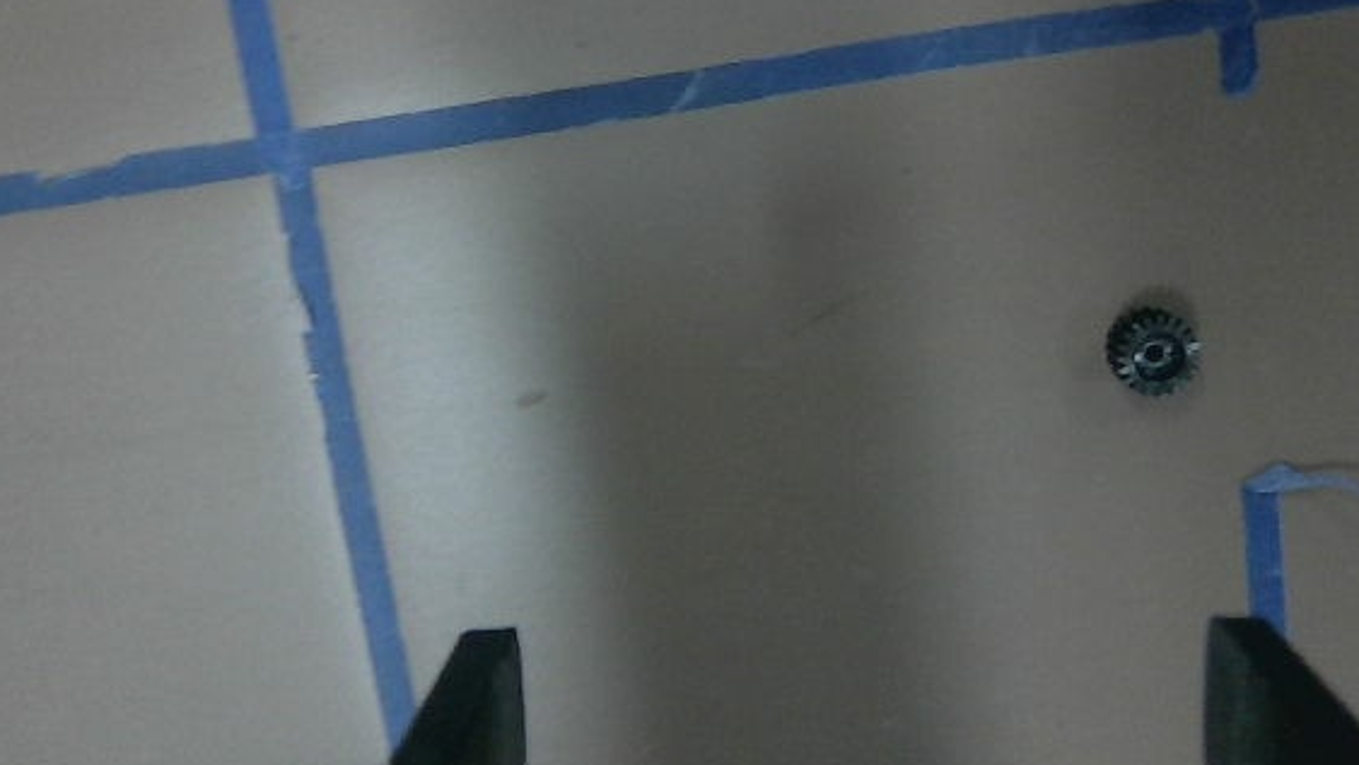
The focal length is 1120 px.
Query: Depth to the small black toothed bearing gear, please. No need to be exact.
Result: 293 mm
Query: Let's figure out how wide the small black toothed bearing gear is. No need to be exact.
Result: 24 mm
